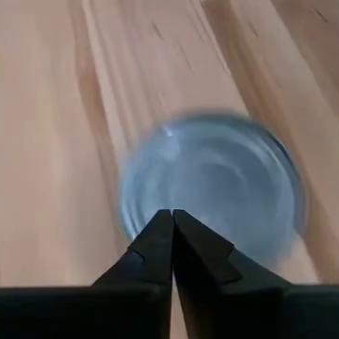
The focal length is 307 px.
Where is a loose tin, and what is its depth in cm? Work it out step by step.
Position in the image: (213, 184)
Opposite edges: (125, 164), (303, 202)
Size in the image = sqrt((303 - 125)^2 + (202 - 164)^2) = 182 px
True size ≈ 10.3 cm
Distance = focal length * true size / size in the image = 307 * 10.3 / 182 = 17.4 cm
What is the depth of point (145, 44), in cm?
22.3
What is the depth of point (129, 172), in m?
0.190
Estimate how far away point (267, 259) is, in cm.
15.5
